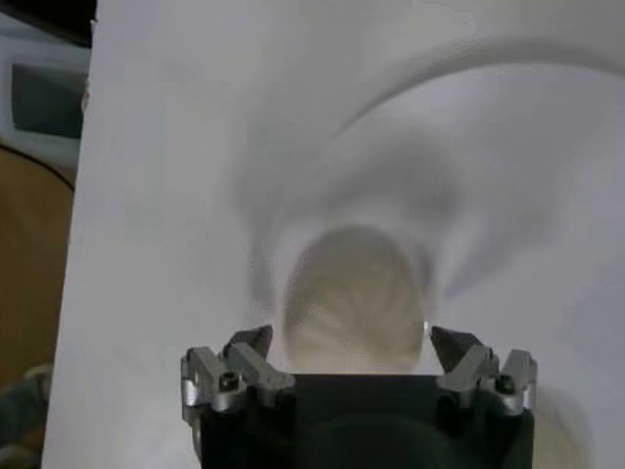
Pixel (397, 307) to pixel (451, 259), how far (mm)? Around 48mm.
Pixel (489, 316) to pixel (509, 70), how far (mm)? Around 144mm.
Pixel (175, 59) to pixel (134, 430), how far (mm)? Around 240mm.
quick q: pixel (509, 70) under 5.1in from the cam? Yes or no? no
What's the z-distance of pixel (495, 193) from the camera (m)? That's 0.249m.
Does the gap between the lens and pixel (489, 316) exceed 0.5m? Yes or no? no
